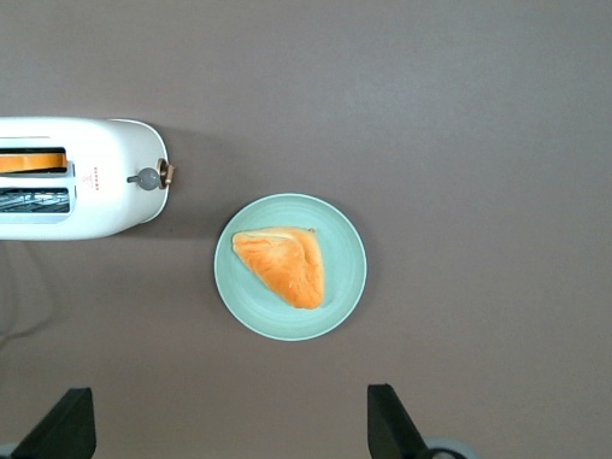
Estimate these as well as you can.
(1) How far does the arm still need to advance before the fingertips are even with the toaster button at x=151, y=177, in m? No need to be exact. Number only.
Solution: 0.35
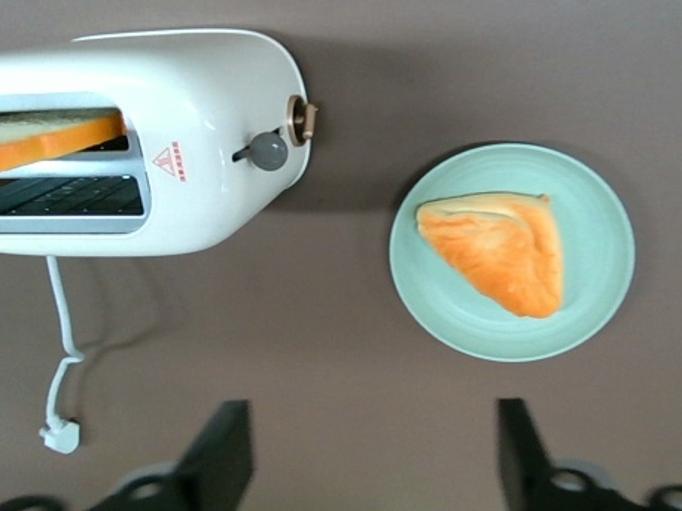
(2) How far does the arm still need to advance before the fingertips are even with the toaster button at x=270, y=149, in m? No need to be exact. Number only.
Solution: 0.21
